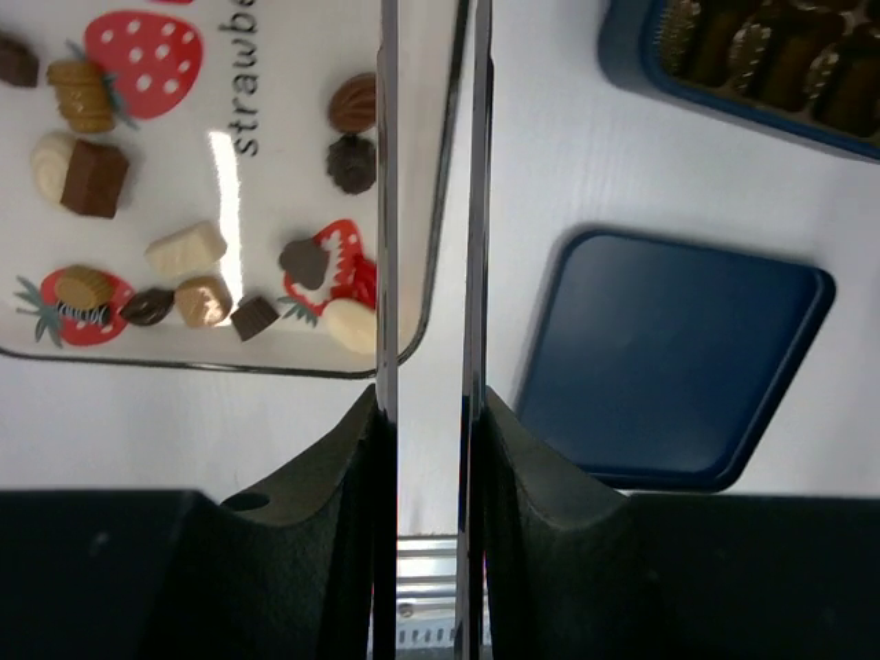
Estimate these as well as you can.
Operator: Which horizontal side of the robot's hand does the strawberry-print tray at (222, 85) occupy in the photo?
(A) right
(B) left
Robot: (B) left
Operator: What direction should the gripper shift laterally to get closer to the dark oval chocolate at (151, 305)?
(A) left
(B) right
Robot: (A) left
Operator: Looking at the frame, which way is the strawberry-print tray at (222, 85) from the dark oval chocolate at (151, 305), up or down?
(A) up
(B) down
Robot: (A) up
